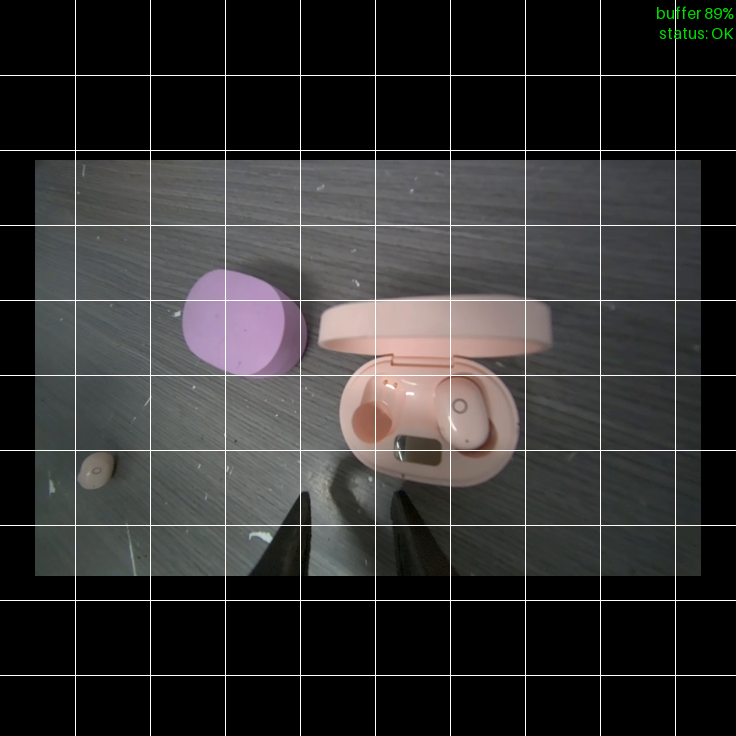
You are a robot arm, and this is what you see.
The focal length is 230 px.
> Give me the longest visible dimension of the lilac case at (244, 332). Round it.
Roughly 6 cm.
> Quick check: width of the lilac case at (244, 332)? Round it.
Roughly 4 cm.
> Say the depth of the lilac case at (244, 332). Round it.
Roughly 10 cm.
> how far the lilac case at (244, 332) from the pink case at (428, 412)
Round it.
Roughly 8 cm.
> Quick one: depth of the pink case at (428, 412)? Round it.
Roughly 8 cm.
